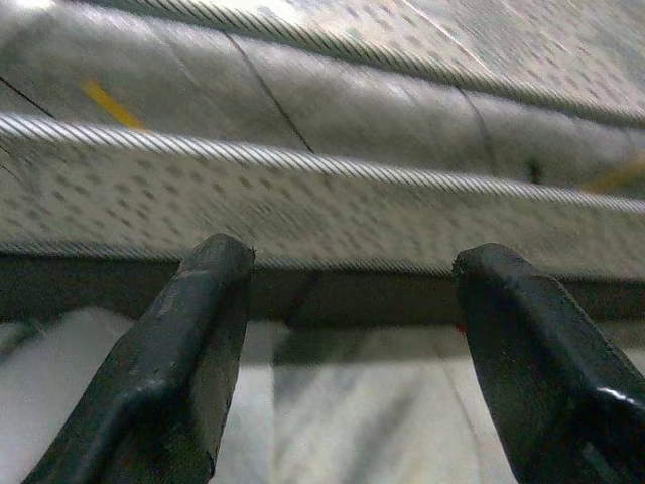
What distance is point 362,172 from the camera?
0.272 metres

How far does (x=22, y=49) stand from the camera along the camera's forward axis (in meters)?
0.195

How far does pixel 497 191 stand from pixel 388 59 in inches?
5.18

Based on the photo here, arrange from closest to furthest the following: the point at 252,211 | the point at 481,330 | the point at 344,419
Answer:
1. the point at 481,330
2. the point at 252,211
3. the point at 344,419

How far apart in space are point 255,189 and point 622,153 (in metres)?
0.282

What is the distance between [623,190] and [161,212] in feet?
1.206

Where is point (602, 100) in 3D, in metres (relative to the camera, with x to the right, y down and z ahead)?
(0.214, -0.106, 0.314)

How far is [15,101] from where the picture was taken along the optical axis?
0.682 ft

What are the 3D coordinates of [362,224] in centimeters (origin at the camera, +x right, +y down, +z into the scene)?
(3.2, -1.2, 33.0)

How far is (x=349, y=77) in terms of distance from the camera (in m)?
0.239

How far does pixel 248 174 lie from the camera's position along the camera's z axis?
261mm

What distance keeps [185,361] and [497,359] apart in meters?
0.057

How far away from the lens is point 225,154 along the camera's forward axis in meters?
0.246

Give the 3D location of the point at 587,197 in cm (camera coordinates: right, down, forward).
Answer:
(21.9, -3.5, 34.0)

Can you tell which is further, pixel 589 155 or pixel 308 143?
pixel 589 155

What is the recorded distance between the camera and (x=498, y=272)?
0.080 metres

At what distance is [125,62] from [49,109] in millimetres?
48

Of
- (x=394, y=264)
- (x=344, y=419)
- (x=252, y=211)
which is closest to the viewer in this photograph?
(x=252, y=211)

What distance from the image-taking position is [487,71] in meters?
0.282

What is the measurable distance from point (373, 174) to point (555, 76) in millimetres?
167

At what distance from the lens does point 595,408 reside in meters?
0.056

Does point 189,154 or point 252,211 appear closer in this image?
point 189,154

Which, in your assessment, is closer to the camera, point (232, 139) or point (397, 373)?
point (232, 139)
